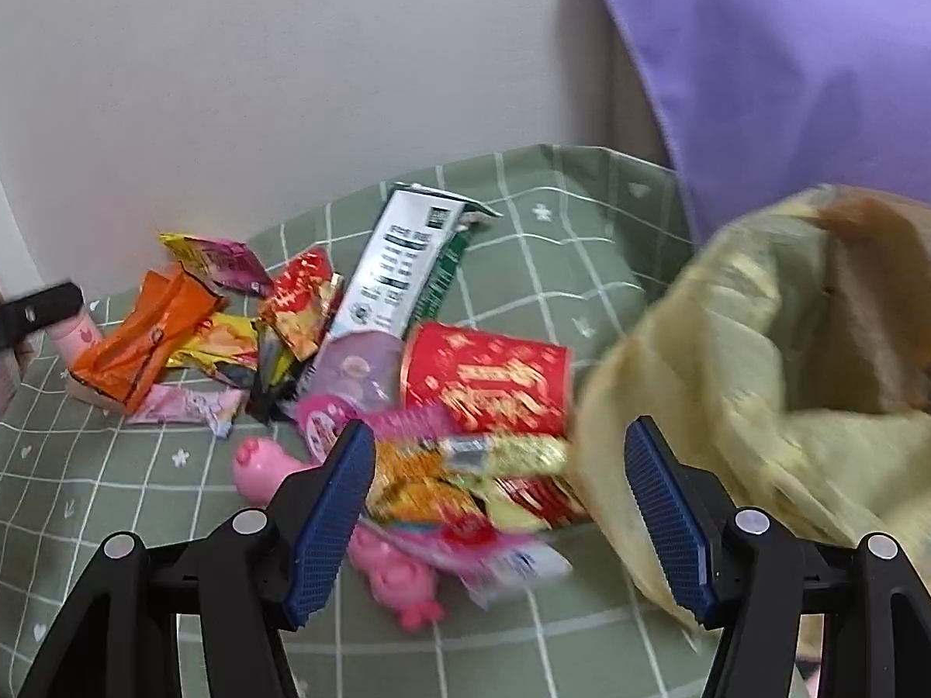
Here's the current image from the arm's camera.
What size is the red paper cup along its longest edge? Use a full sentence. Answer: The length of the red paper cup is about 0.09 m.
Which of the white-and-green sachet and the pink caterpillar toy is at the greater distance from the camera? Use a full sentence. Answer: Looking at the white-and-green sachet and the pink caterpillar toy, the one further back is the white-and-green sachet.
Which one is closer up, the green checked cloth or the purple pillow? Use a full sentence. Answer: Of the green checked cloth and the purple pillow, the shallower in depth is the green checked cloth.
